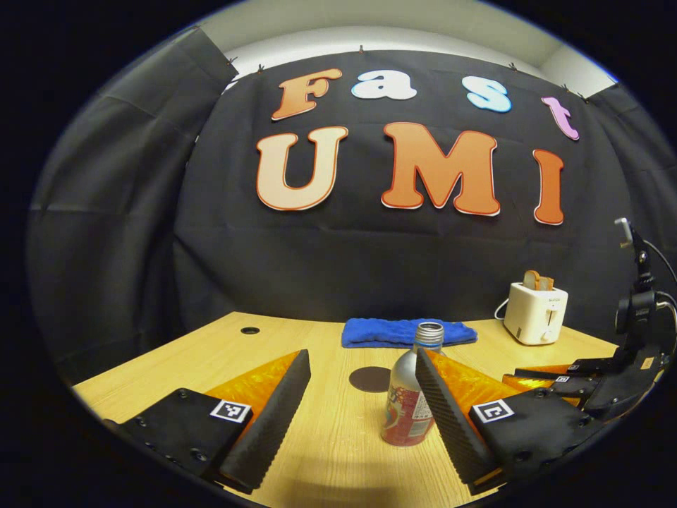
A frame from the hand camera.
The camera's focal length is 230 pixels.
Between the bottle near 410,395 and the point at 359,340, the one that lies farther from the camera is the point at 359,340.
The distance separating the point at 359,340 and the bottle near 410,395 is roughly 13 inches.
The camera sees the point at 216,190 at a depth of 26 inches.
